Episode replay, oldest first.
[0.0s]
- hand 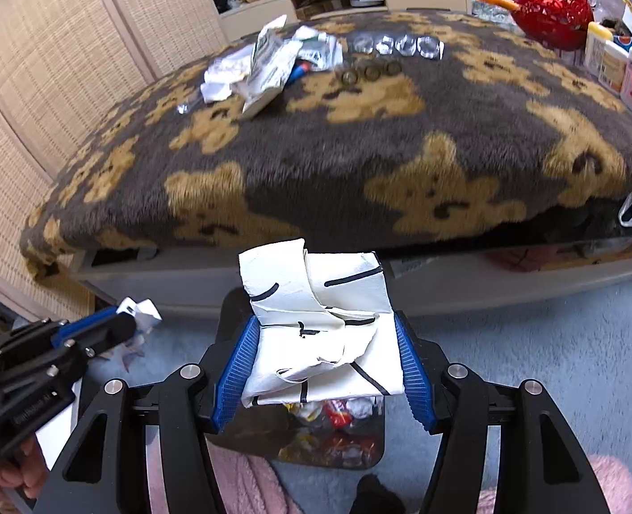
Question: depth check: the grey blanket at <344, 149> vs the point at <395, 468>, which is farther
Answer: The point at <395, 468>.

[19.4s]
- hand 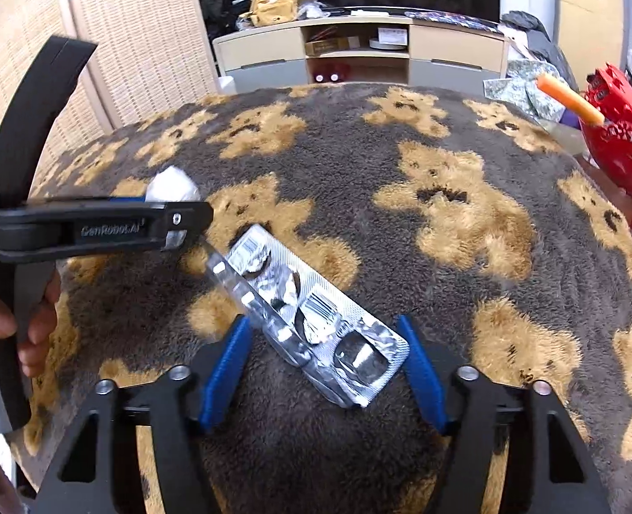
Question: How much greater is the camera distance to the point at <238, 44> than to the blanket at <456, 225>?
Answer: 91.1cm.

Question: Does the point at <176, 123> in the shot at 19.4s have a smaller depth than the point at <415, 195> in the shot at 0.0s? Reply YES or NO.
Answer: NO.

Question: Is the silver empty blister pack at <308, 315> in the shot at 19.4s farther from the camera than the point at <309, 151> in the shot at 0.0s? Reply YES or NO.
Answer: NO.

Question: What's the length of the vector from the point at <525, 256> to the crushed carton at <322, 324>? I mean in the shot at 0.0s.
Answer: 39.1cm.

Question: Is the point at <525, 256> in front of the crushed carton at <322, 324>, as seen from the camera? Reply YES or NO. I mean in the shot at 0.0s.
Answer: NO.

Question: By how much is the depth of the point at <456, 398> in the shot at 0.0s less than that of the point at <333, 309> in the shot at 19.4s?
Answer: 5.4cm.

